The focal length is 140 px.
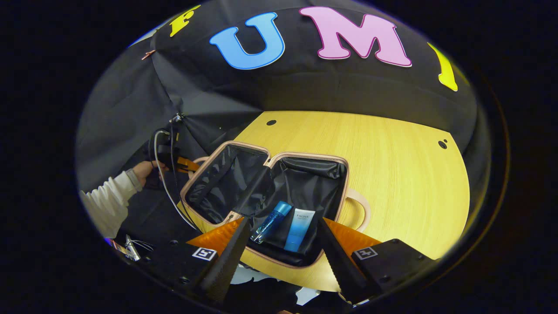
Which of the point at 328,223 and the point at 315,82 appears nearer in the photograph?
the point at 328,223

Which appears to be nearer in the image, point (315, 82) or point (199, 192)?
point (199, 192)

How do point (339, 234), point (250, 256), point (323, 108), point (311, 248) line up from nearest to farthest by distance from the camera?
point (339, 234)
point (311, 248)
point (250, 256)
point (323, 108)

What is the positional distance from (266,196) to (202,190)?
0.788 ft

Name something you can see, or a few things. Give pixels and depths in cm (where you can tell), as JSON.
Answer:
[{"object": "blue bottle", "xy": [271, 221], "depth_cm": 28.3}, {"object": "white sleeve", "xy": [109, 205]}, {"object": "blue-and-white tube", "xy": [297, 223], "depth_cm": 27.7}, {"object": "suitcase", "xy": [266, 192], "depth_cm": 35.6}]

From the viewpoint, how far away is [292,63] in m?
0.440

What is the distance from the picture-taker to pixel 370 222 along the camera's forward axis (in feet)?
0.885

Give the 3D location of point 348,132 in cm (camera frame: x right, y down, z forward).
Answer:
(27.4, -12.6, 49.9)

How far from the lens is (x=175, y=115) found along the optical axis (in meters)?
0.603

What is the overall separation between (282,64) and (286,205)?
59.3cm

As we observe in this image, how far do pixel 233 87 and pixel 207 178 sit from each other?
1.861 feet

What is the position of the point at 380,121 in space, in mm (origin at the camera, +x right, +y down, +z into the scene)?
(466, -209, 506)

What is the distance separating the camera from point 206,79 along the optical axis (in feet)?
1.981

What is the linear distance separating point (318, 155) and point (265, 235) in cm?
25.7

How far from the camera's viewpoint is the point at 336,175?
0.343 meters

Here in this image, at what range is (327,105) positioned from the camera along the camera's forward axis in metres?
0.594

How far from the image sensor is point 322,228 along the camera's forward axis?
12.0 centimetres

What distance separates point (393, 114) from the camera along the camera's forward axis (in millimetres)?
464
